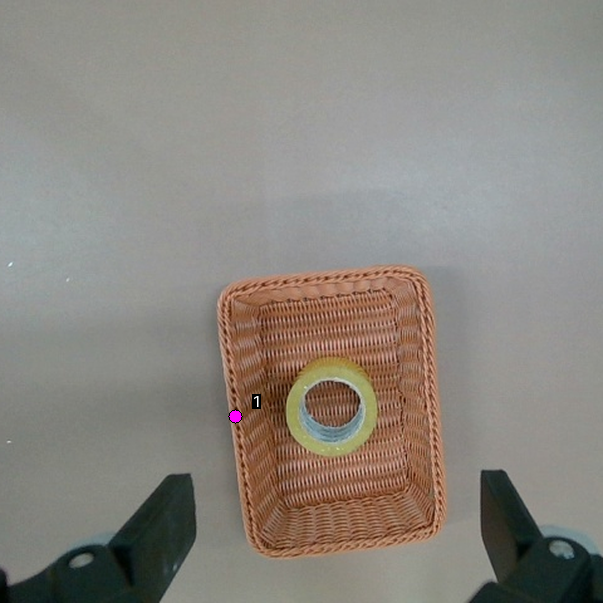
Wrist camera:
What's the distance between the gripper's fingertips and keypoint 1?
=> 17.0 inches.
